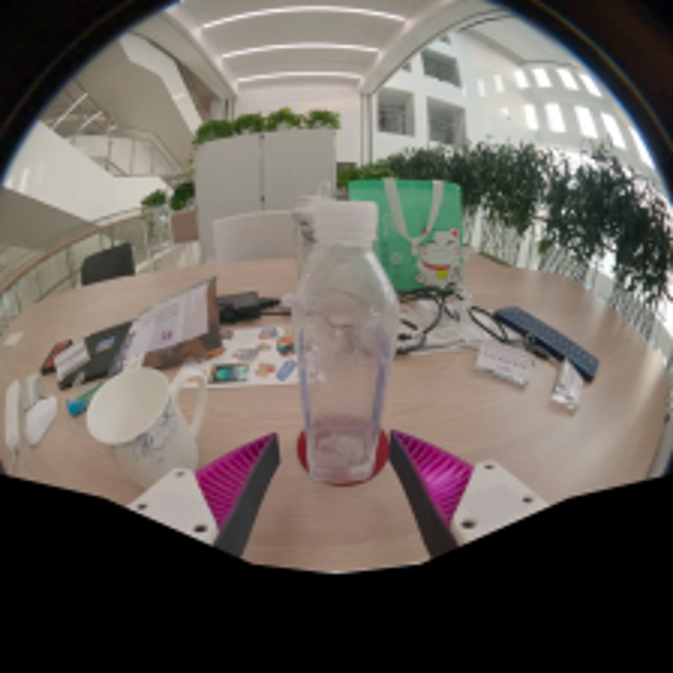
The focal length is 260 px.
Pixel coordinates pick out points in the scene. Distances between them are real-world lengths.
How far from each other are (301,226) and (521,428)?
48.1 cm

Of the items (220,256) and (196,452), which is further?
(220,256)

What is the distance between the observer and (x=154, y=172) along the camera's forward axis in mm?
3782

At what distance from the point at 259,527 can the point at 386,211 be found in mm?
555

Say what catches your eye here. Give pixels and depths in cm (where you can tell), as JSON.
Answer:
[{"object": "table", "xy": [452, 407], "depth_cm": 28.8}, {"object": "white cup", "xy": [142, 419], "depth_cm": 18.6}, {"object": "clear bottle", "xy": [341, 338]}]

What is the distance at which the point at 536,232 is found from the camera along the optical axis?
2.125 meters

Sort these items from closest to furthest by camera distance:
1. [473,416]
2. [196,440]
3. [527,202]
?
[196,440] < [473,416] < [527,202]

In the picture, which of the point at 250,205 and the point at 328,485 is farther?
the point at 250,205

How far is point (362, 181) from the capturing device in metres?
0.482

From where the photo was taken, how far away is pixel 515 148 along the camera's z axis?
1777mm

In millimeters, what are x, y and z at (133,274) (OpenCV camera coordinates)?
(-1170, -342, 1126)

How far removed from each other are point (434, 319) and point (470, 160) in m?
3.406

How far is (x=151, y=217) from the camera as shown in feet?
7.926

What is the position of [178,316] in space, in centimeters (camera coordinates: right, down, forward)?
(-29.3, -3.3, 41.8)

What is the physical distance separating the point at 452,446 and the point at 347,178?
2.930 meters

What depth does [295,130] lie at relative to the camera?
2118 mm

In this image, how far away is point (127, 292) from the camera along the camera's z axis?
2.071 ft

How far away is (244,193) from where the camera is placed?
2.370 metres
